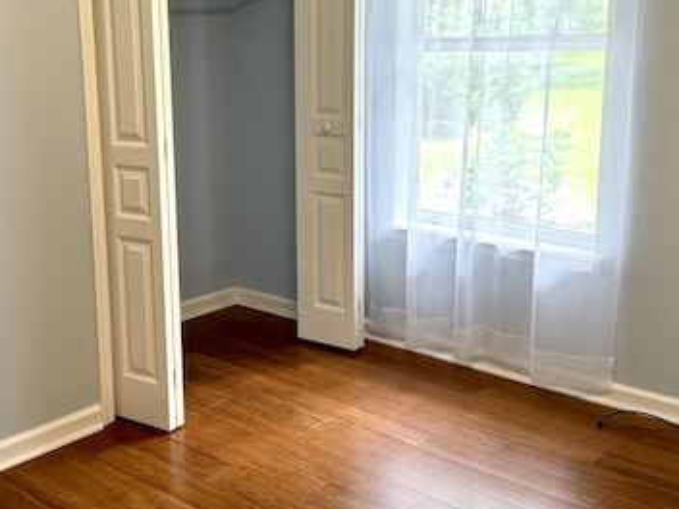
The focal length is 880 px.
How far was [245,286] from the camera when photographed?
4.81m

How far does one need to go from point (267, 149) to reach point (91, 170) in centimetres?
157

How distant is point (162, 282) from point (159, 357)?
0.29 metres

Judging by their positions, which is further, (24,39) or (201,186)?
(201,186)

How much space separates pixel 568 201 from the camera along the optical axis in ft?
11.6

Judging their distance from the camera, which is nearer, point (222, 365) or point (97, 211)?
point (97, 211)

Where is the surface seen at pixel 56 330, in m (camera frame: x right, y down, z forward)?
(-1.03, 0.28, 3.12)

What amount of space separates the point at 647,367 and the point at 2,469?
7.90ft

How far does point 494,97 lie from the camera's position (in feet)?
11.8

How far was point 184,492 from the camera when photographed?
9.49 ft

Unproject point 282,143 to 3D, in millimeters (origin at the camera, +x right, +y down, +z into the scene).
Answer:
(-294, -571, 4483)

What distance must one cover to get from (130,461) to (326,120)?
5.71 feet

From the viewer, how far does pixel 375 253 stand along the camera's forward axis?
4.23 m

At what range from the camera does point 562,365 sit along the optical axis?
12.1ft

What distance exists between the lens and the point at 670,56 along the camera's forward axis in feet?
10.6

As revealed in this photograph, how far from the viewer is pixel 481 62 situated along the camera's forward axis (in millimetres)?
3610

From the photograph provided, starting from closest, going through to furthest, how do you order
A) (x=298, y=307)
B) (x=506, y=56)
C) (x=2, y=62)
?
(x=2, y=62), (x=506, y=56), (x=298, y=307)

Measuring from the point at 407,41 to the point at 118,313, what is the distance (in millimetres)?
1712

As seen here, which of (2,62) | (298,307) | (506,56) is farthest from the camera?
(298,307)

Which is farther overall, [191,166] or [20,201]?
[191,166]

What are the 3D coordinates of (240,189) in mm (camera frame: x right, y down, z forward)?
(-540, -350, 4715)

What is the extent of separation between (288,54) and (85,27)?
1.51 m

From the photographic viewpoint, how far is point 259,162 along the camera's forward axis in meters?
4.61
